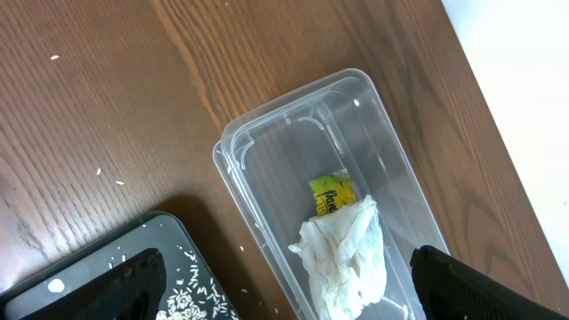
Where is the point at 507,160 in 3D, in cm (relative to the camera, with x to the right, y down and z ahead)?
(32.4, -0.1, 41.9)

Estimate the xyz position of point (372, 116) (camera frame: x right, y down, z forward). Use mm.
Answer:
(78, -40, 259)

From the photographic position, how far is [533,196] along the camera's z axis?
41.7cm

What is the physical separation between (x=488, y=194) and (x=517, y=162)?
0.067 metres

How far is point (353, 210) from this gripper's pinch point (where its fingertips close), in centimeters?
21.5

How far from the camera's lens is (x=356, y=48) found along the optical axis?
0.357 m

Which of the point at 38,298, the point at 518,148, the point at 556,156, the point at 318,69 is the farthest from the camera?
the point at 518,148

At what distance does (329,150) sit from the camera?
13.27 inches

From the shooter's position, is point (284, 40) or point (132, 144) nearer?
point (132, 144)

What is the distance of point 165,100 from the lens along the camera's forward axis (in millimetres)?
293

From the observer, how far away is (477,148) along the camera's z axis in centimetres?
40.5

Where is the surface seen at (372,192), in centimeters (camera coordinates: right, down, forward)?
(10.1, 3.7, 34.1)

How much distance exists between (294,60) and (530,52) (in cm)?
28.0

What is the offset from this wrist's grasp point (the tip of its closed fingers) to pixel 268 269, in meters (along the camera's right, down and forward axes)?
(-0.018, 0.085, 0.218)

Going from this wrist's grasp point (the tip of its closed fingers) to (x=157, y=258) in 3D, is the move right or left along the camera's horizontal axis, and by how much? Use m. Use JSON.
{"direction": "left", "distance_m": 0.041}

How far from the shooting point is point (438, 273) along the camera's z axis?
0.076m

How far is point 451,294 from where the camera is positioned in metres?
0.070

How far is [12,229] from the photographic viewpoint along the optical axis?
0.836 feet

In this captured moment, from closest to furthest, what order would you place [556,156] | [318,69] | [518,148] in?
[318,69], [556,156], [518,148]

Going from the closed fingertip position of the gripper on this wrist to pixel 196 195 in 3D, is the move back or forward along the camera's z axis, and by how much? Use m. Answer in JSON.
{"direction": "forward", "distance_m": 0.202}

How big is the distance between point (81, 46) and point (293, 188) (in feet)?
0.834

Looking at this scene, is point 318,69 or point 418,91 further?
point 418,91

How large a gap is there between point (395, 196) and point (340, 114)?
107mm

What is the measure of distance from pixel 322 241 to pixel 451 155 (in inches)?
9.06

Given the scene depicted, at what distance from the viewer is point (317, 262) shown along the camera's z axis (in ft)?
0.982

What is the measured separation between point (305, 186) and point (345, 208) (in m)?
0.054
